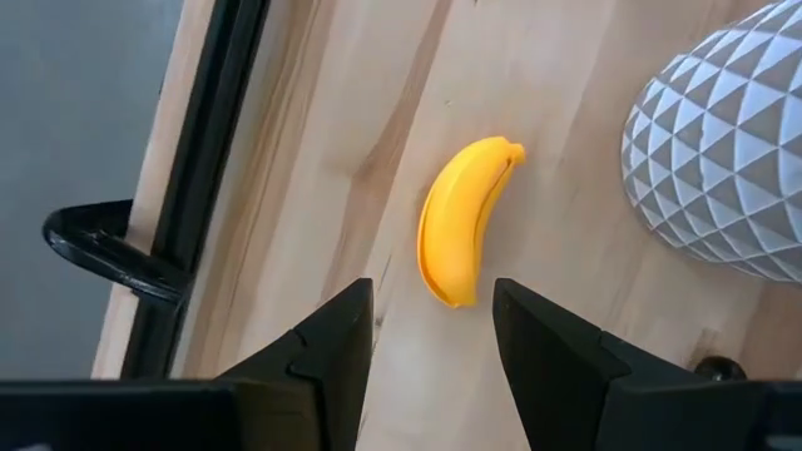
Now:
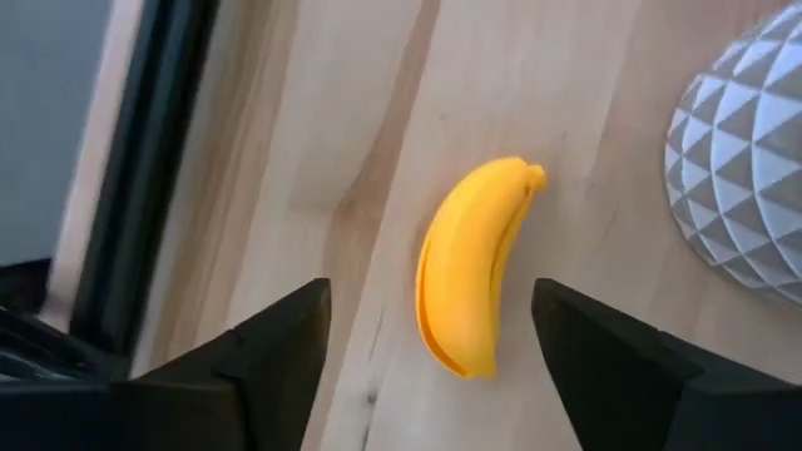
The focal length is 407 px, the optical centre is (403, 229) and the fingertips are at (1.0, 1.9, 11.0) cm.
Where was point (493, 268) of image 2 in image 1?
[477, 225]
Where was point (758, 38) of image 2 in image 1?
[690, 54]
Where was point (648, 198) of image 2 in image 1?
[606, 174]
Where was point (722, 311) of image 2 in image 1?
[657, 264]
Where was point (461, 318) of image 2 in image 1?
[451, 265]
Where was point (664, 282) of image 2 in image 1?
[614, 241]
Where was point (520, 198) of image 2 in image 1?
[502, 169]
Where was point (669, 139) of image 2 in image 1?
[626, 127]
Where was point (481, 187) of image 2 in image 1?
[471, 161]
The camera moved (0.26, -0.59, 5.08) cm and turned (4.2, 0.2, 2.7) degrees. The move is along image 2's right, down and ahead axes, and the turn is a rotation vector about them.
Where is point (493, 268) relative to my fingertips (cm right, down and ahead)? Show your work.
In image 1: (477, 225)
Lens distortion: small
With the camera's turn undone = (477, 225) rotated by (-4.2, -0.2, -2.7) degrees = (476, 251)
Shift in x = 476 - 493 = -17 px
Pixels from centre = 476 - 403 = 73 px
Depth = (focal length * move right - pixels from centre * move ahead) / shift = (407 * 0.26 - 73 * 5.08) / (-17) = (105.82 - 370.84) / (-17) = -265.02 / (-17) = 15.6 cm
Right of the camera = (x - centre x) * depth / focal length = (493 - 403) * 15.6 / 407 = 3.4 cm
Down from the camera = (y - centre y) * depth / focal length = (268 - 229) * 15.6 / 407 = 1.5 cm
Offset = (right, down, depth) - fingertips = (3.4, 1.5, 15.6) - (1.0, 1.9, 11.0) = (2.4, -0.4, 4.6) cm
Would closing now pinch that exact spot? no
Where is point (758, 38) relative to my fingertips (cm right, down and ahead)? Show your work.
In image 1: (690, 54)
Lens distortion: small
With the camera's turn undone = (690, 54) rotated by (-4.2, -0.2, -2.7) degrees = (672, 76)
Shift in x = 672 - 758 = -86 px
Pixels from centre = 672 - 403 = 269 px
Depth = (focal length * move right - pixels from centre * move ahead) / shift = (407 * 0.26 - 269 * 5.08) / (-86) = (105.82 - 1366.52) / (-86) = -1260.7 / (-86) = 14.7 cm
Right of the camera ≈ 13.0 cm
Down from the camera ≈ -7.0 cm
Offset = (right, down, depth) - fingertips = (13.0, -7.0, 14.7) - (1.0, 1.9, 11.0) = (12.0, -8.9, 3.7) cm
Would closing now pinch that exact spot? no
